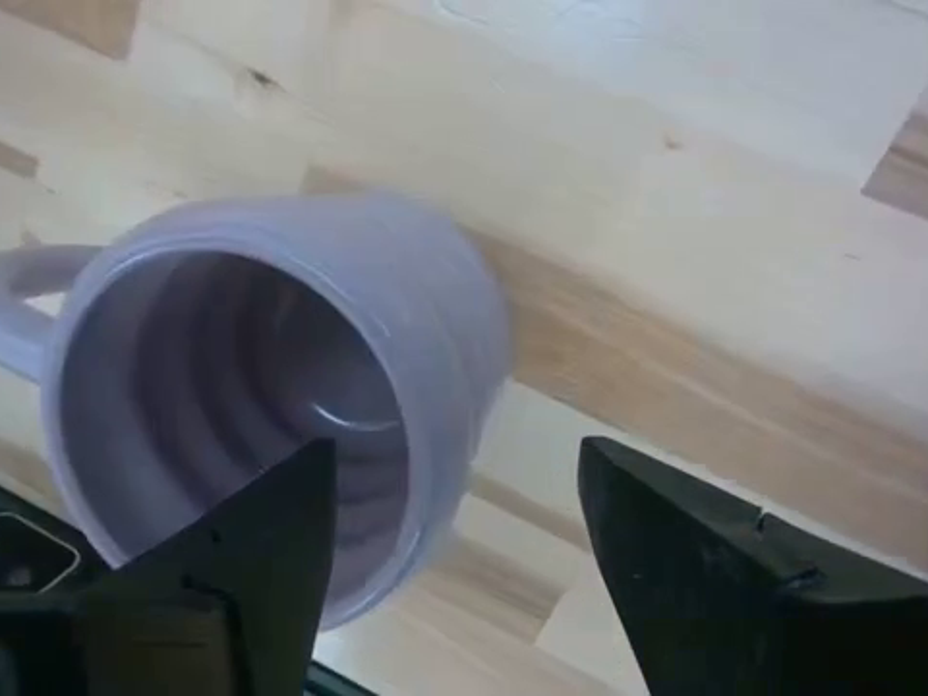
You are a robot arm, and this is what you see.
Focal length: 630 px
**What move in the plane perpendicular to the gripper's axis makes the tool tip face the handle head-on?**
94 mm to the left and 14 mm up

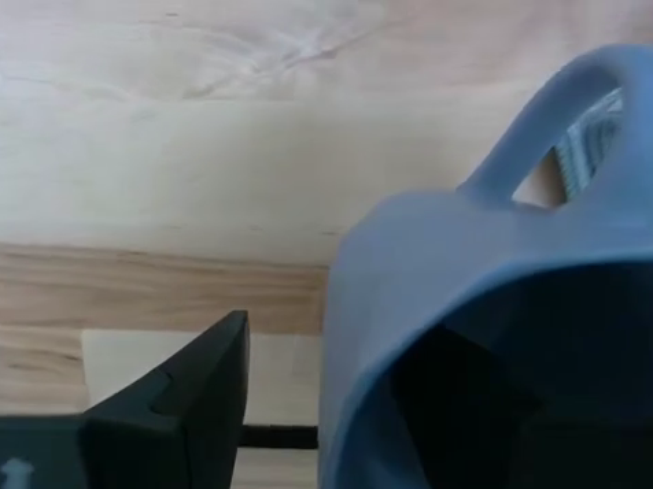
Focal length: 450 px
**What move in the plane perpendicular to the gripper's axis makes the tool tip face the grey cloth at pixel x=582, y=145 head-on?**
89 mm to the right and 39 mm up

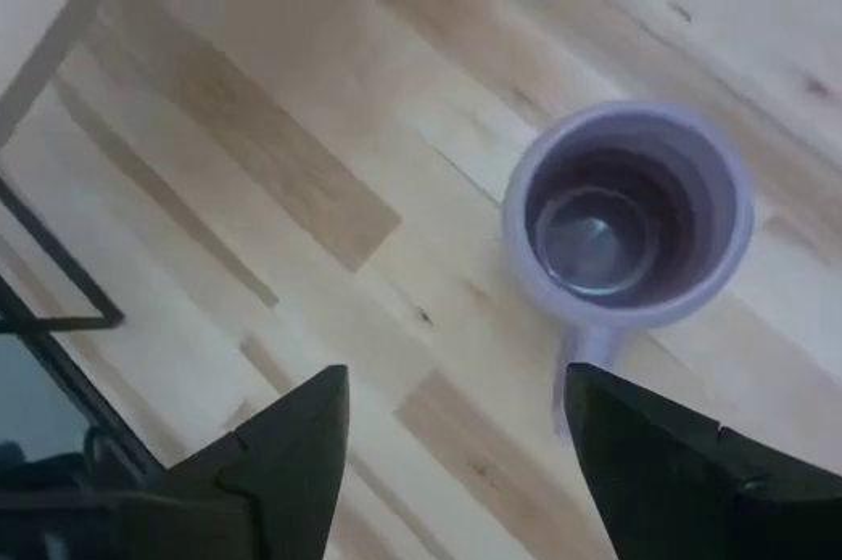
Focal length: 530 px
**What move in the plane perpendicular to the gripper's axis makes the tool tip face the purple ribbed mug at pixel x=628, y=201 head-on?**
107 mm to the right and 3 mm up

